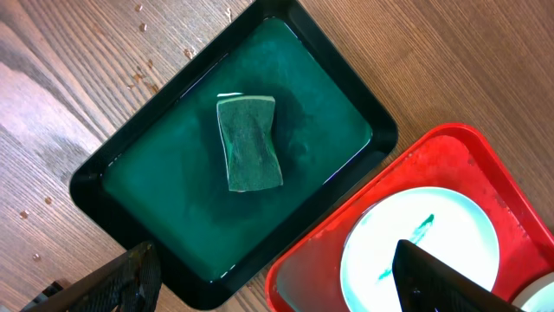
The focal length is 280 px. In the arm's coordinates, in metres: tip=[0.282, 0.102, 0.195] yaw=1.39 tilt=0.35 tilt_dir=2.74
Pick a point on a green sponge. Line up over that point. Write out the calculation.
Green sponge: at (245, 112)
Where the gripper would land: (261, 171)
Offset right in the image ≈ -0.015 m
Offset up in the image ≈ 0.056 m
Image right, in the arm's axes = (cos(yaw), sin(yaw)) = (cos(1.39), sin(1.39)) = (0.180, 0.984)
Image up, in the arm's axes = (-sin(yaw), cos(yaw)) = (-0.984, 0.180)
Move = offset right * image right + offset up * image up = -0.015 * (0.180, 0.984) + 0.056 * (-0.984, 0.180) = (-0.058, -0.005) m
Goal = tip + move = (0.282, 0.102) + (-0.058, -0.005) = (0.224, 0.097) m
Length of the move = sqrt((-0.058)^2 + (-0.005)^2) = 0.058 m
Lined up to begin with (within 0.02 m)? 0.058 >= 0.02, so no
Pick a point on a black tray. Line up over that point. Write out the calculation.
Black tray: at (204, 295)
Where the gripper would land: (261, 171)
Offset right in the image ≈ -0.060 m
Offset up in the image ≈ -0.136 m
Image right, in the arm's axes = (cos(yaw), sin(yaw)) = (cos(1.39), sin(1.39)) = (0.180, 0.984)
Image up, in the arm's axes = (-sin(yaw), cos(yaw)) = (-0.984, 0.180)
Move = offset right * image right + offset up * image up = -0.060 * (0.180, 0.984) + (-0.136) * (-0.984, 0.180) = (0.123, -0.084) m
Goal = tip + move = (0.282, 0.102) + (0.123, -0.084) = (0.405, 0.018) m
Length of the move = sqrt(0.123^2 + (-0.084)^2) = 0.149 m
Lined up to begin with (within 0.02 m)? 0.149 >= 0.02, so no
